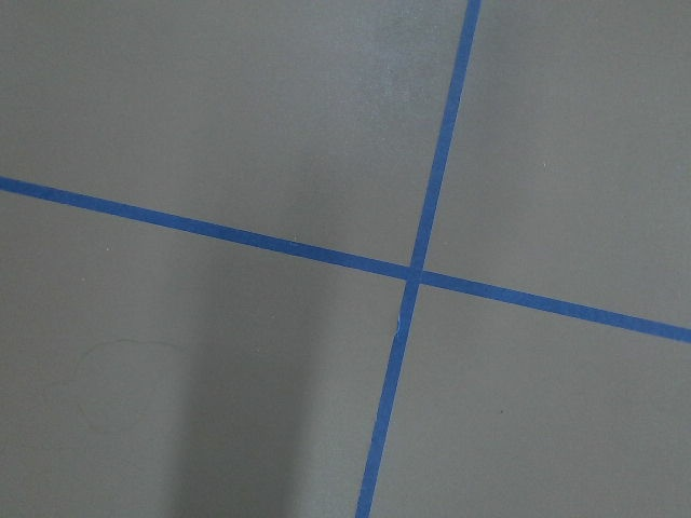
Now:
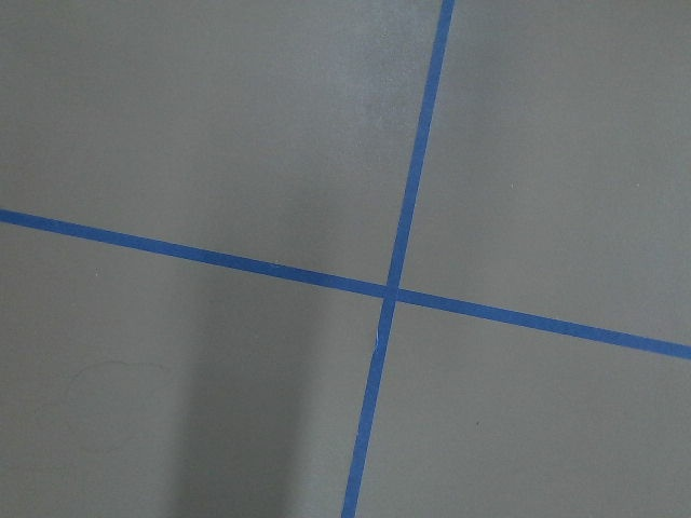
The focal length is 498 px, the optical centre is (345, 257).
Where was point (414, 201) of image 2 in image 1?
[440, 178]
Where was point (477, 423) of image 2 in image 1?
[501, 412]
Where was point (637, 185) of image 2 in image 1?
[677, 166]
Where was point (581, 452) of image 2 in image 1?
[608, 444]
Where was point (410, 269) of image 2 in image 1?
[435, 250]
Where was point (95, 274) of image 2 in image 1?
[105, 248]
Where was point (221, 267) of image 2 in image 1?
[237, 243]
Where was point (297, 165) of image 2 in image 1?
[318, 138]
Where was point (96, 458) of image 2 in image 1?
[106, 438]
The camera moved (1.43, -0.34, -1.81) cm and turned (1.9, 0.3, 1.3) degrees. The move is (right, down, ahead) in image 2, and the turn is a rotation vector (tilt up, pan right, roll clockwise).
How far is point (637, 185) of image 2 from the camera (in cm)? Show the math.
Same point in image 1: (677, 166)
Lens distortion: small
Corrected for the turn = (677, 166) rotated by (-1.9, -0.3, -1.3) degrees = (669, 176)
Parallax in x = 669 − 637 = 32 px
Pixels from centre = 669 − 345 = 324 px
Depth = (focal length × move right − pixels from centre × move ahead) ÷ parallax = (498 × 1.43 − 324 × (-1.81)) ÷ 32 = (712.14 − (-586.44)) ÷ 32 = 1298.58 ÷ 32 = 40.6 cm
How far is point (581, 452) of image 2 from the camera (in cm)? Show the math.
Same point in image 1: (608, 444)
Lens distortion: small
Corrected for the turn = (608, 444) rotated by (-1.9, -0.3, -1.3) degrees = (612, 456)
Parallax in x = 612 − 581 = 31 px
Pixels from centre = 612 − 345 = 267 px
Depth = (focal length × move right − pixels from centre × move ahead) ÷ parallax = (498 × 1.43 − 267 × (-1.81)) ÷ 31 = (712.14 − (-483.27)) ÷ 31 = 1195.41 ÷ 31 = 38.6 cm
